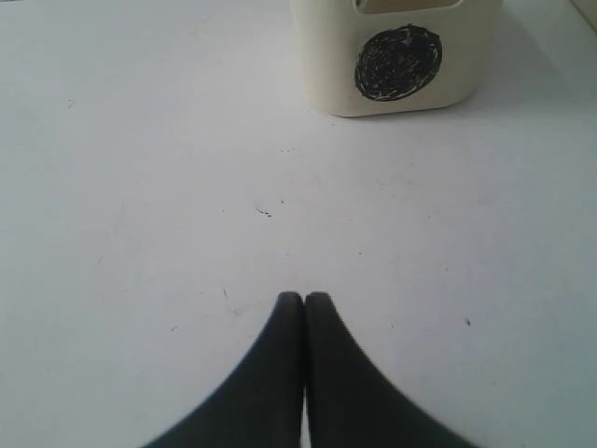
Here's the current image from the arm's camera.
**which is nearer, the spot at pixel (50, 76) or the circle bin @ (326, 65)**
circle bin @ (326, 65)

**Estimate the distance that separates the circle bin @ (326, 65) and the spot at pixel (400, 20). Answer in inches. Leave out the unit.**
2.6

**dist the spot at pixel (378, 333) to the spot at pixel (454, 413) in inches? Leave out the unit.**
2.0

